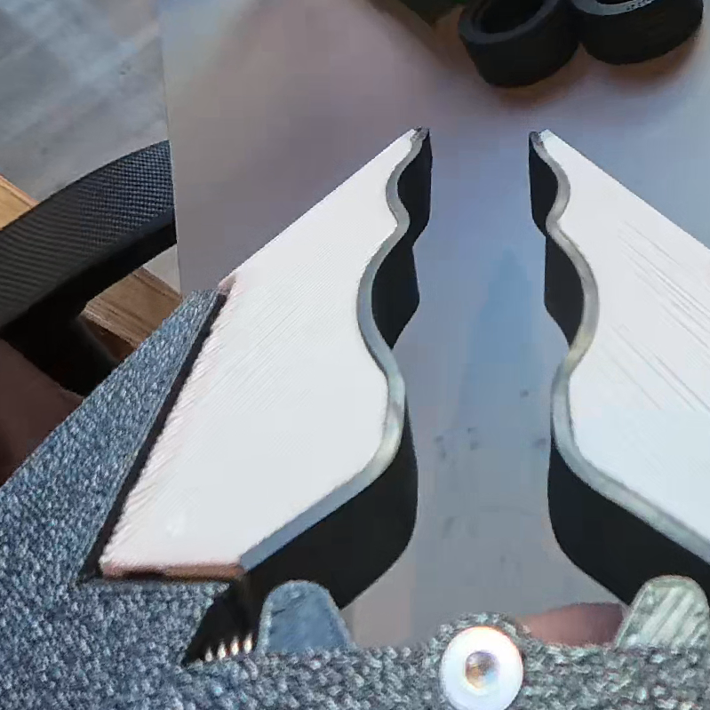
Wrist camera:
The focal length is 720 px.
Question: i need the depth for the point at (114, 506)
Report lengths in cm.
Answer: 7.6 centimeters.

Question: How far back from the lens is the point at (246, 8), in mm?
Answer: 402 millimeters.

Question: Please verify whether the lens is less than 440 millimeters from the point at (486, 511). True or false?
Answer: True.

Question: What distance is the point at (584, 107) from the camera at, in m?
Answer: 0.225 meters.

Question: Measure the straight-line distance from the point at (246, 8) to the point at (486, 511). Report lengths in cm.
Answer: 33.8 centimeters.

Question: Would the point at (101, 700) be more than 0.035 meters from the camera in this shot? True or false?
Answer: True.

